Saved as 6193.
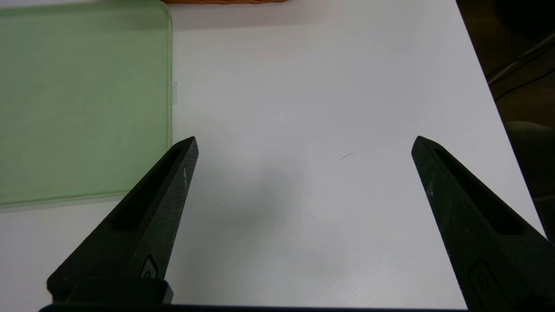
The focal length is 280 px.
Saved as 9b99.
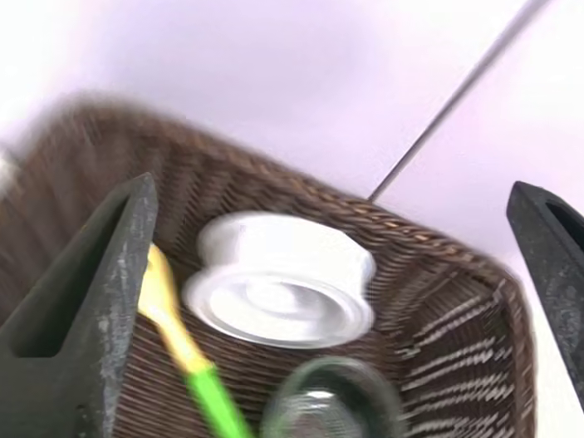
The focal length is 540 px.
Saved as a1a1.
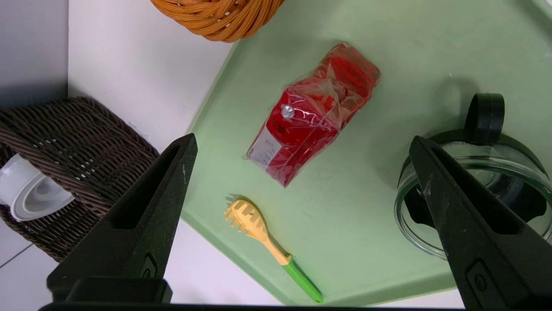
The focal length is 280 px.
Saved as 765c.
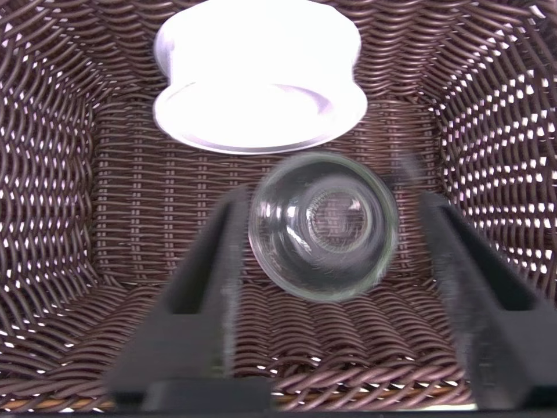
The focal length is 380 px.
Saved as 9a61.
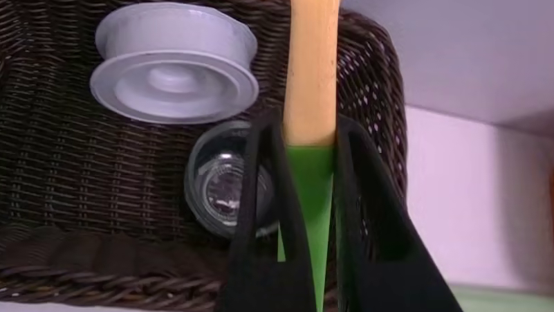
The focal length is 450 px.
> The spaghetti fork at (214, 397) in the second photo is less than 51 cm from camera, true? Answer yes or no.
yes
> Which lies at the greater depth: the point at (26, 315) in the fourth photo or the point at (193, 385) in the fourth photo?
point at (26, 315) in the fourth photo
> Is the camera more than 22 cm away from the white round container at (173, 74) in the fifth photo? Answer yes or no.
yes
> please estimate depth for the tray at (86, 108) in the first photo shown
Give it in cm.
33.6
